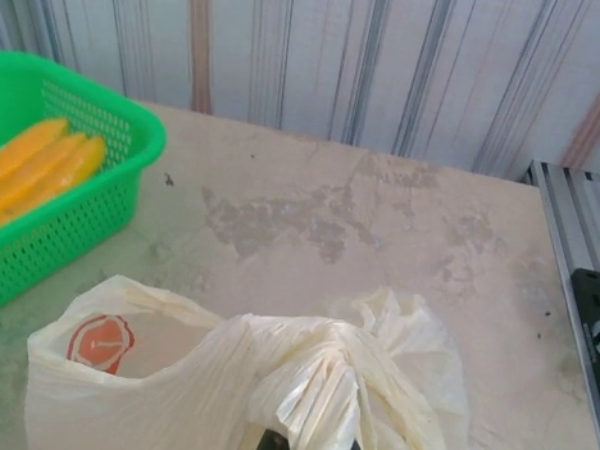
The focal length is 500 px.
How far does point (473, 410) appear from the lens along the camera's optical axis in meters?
0.39

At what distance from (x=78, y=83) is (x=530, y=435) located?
0.52 m

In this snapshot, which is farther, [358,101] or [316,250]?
[358,101]

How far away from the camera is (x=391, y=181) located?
0.61 metres

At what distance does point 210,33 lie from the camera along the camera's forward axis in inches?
26.32

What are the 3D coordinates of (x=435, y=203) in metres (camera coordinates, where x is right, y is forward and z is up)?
(0.159, 0.589, 0.025)

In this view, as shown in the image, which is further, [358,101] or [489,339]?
[358,101]

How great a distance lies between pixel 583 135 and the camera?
2.130 ft

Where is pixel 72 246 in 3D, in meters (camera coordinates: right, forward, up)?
(-0.199, 0.434, -0.019)

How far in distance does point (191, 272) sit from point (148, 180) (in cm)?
14.8

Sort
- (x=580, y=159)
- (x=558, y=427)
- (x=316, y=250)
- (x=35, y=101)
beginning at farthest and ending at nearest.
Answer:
(x=580, y=159) > (x=35, y=101) > (x=316, y=250) > (x=558, y=427)

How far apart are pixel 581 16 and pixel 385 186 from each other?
288mm

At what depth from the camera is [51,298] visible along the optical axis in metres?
0.42

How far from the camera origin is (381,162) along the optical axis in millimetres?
640

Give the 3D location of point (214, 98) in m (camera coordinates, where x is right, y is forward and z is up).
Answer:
(-0.123, 0.726, 0.182)

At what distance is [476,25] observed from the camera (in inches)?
23.43

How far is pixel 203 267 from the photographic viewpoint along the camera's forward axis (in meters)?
0.47

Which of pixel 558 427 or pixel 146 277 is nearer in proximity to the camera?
pixel 558 427

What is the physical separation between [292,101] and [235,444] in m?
0.64

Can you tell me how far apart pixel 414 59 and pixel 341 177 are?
180mm

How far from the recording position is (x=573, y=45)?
58.7cm

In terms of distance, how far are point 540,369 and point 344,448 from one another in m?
0.42

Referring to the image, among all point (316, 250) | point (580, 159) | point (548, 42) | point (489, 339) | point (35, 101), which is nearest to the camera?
point (489, 339)
